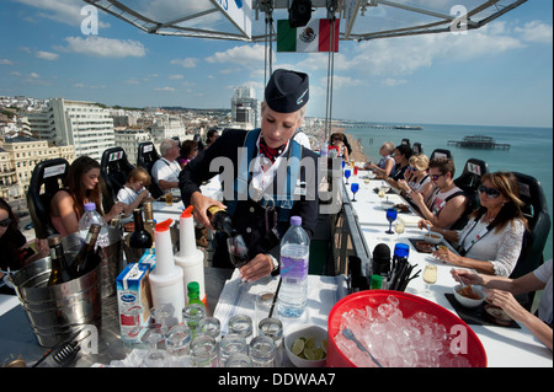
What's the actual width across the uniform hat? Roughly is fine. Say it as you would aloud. Sixteen centimetres.
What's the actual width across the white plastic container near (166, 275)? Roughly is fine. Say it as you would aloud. Nine centimetres.
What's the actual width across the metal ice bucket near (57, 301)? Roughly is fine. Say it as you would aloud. Twenty-seven centimetres.
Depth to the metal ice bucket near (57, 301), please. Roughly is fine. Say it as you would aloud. Eighty-six centimetres.
